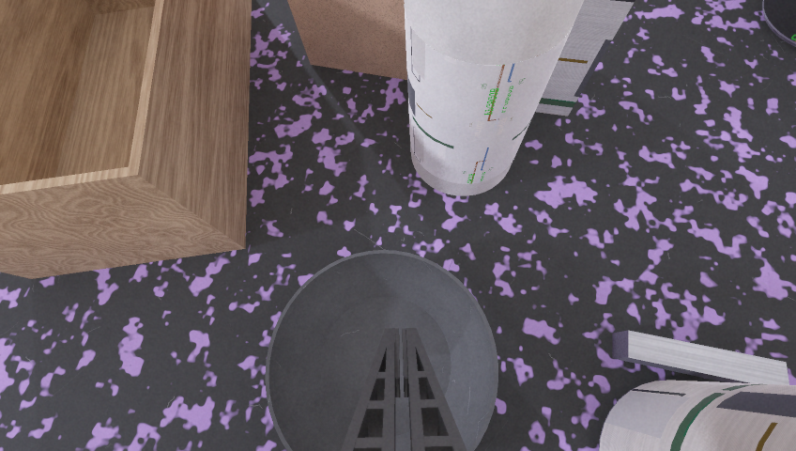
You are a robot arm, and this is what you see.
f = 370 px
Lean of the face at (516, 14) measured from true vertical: 28°
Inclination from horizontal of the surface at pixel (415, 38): 90°
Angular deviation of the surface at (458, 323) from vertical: 44°
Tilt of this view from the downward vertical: 22°
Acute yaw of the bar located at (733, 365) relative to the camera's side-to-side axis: 12°
